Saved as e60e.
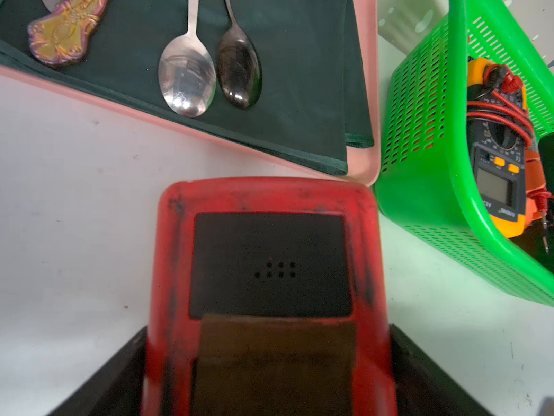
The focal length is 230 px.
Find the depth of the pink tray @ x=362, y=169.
about 24.0 centimetres
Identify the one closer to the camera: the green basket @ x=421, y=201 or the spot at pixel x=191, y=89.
the spot at pixel x=191, y=89
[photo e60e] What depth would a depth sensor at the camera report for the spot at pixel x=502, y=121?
about 18.5 centimetres
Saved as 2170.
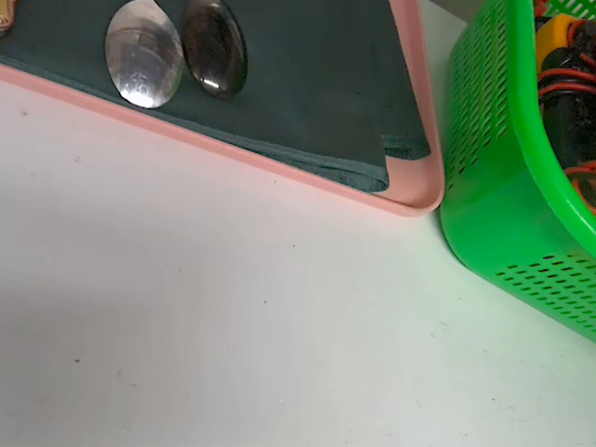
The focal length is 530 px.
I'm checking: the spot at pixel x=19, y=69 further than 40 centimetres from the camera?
no
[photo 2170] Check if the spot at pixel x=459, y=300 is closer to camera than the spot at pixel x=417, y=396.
no
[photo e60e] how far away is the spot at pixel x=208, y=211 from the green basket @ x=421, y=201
about 19.2 centimetres
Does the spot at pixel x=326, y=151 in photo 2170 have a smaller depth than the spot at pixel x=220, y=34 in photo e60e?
no
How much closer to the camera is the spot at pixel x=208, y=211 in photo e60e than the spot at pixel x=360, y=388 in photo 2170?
18.6 centimetres
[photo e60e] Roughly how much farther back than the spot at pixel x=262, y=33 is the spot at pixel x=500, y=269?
about 4.7 centimetres
